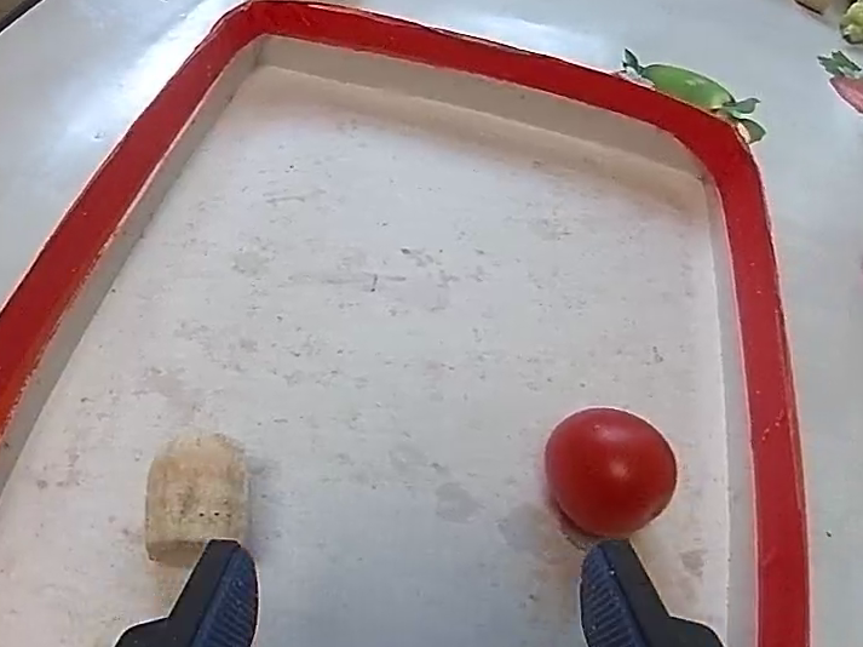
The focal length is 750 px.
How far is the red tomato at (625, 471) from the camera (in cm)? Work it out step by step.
Real span ~ 3.4 cm
Opposite edges: (544, 479), (678, 466)
Span in the image = sqrt((678 - 544)**2 + (479 - 466)**2) = 135 px
Depth = focal length * real span / span in the image = 750 * 3.4 / 135 = 18.9 cm
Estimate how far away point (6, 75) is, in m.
0.243
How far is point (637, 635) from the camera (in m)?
0.092
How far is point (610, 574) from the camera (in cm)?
10.7
